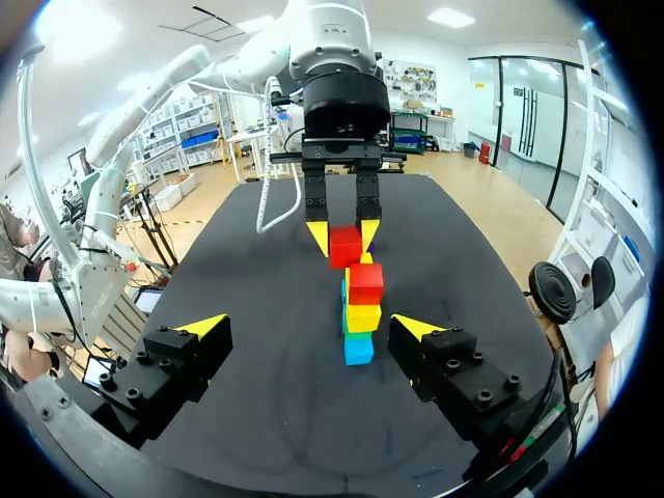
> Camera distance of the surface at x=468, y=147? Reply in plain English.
Seen from the camera, the surface at x=468, y=147 lies at a depth of 343.7 cm.
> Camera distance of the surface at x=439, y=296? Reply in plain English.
Seen from the camera, the surface at x=439, y=296 lies at a depth of 29.9 cm.
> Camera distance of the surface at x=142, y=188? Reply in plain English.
Seen from the camera, the surface at x=142, y=188 lies at a depth of 103.8 cm.
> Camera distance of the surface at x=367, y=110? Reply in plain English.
Seen from the camera, the surface at x=367, y=110 lies at a depth of 13.1 cm.
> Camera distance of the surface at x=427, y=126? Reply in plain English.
Seen from the camera, the surface at x=427, y=126 lies at a depth of 368.0 cm.
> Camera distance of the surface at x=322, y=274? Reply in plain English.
Seen from the camera, the surface at x=322, y=274 lies at a depth of 36.3 cm.
